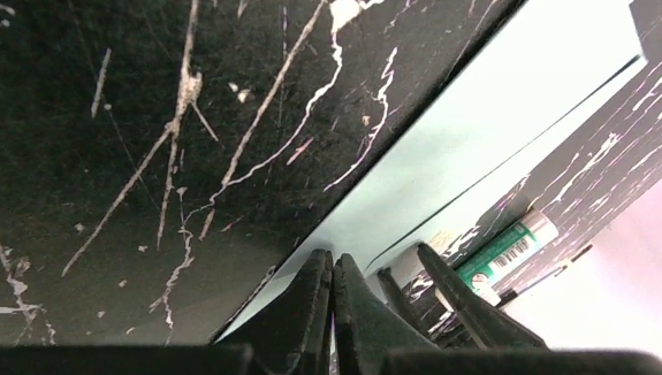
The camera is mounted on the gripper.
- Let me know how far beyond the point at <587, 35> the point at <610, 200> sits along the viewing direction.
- 13.9 in
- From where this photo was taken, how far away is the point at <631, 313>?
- 28.7 in
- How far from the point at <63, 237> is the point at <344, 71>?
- 2.1 in
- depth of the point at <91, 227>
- 3.2 in
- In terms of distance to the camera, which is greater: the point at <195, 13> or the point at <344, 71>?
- The point at <344, 71>
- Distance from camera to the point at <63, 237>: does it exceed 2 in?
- Yes
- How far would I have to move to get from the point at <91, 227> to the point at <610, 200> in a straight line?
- 20.4 in
